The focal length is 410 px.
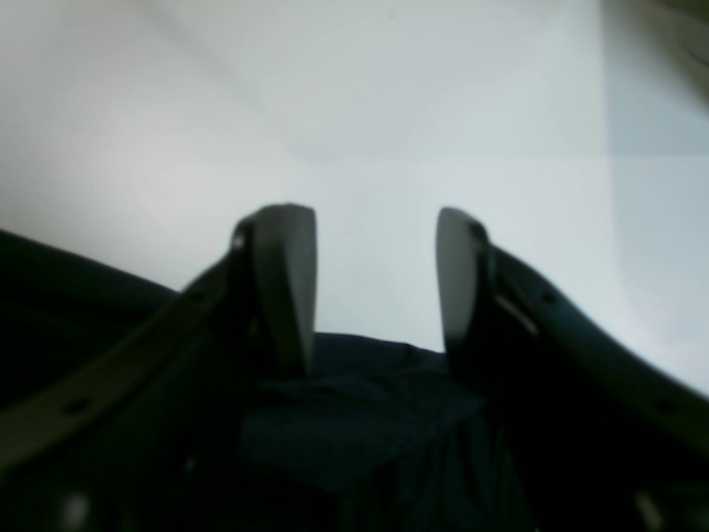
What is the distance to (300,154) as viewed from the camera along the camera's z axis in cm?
26.9

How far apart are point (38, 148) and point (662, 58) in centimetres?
53.7

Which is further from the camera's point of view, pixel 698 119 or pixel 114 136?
pixel 698 119

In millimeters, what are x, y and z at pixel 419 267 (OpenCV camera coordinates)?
(41, 1, 255)

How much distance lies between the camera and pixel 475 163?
0.295 metres

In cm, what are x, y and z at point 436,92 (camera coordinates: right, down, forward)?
(6.4, -13.5, 31.4)

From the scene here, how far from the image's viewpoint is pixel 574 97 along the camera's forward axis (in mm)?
344

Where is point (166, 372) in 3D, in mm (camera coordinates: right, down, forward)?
(-29, 16, 64)

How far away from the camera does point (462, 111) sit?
31.2 cm

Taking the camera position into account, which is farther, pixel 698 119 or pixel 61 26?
pixel 698 119

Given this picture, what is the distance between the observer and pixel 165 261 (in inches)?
8.96

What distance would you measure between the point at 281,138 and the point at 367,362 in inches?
6.14

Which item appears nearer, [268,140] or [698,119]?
[268,140]

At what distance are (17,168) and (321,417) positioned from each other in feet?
0.706

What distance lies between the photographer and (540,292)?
0.077m

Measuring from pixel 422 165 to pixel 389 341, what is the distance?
0.423ft

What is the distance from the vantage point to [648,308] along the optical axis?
0.277m

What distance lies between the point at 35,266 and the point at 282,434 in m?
0.149

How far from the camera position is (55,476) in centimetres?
4.7

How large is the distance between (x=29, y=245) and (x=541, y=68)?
395 mm

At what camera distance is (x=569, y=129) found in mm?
328
